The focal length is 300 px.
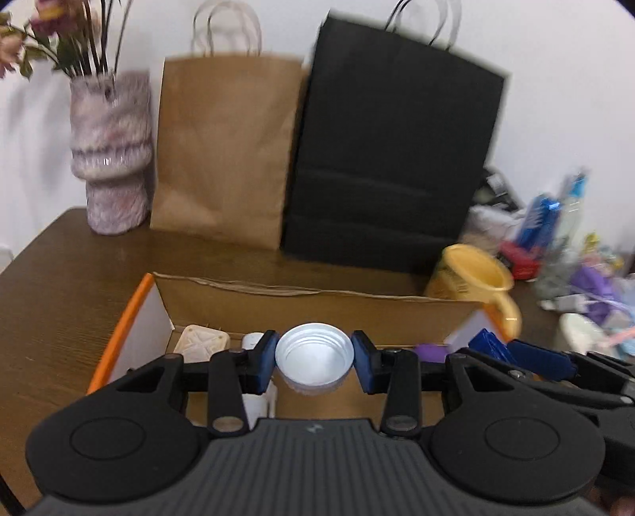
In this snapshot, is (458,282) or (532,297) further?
(532,297)

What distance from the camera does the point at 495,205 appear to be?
0.388 meters

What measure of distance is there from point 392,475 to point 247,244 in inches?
15.53

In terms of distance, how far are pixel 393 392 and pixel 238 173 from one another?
36.0 centimetres

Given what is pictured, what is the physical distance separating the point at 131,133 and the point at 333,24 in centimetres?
29.0

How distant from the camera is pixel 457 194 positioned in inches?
14.44

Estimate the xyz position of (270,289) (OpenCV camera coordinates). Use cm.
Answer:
(-3.9, 2.0, 24.7)

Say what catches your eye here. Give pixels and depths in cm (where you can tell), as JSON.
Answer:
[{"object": "cream square lid", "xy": [202, 342], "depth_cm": 22.3}, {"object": "white screw cap", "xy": [314, 357], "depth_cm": 14.1}, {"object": "black paper bag", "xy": [392, 151], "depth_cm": 33.6}, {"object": "white bottle", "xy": [257, 400]}, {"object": "open cardboard box", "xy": [317, 307], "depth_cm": 26.3}, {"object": "brown paper bag", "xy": [222, 151], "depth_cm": 36.1}]

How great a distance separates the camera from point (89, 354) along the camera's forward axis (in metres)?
0.213

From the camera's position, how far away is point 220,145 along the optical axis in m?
0.358

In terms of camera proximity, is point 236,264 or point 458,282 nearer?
point 458,282

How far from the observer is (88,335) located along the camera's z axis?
0.230m

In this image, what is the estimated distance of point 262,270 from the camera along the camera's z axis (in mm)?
377

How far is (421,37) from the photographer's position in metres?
0.329

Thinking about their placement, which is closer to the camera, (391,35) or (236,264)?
(391,35)

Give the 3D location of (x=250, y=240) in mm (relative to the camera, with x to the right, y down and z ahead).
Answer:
(-94, -36, 411)

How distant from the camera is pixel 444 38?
328mm

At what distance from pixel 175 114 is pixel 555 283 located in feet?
2.326
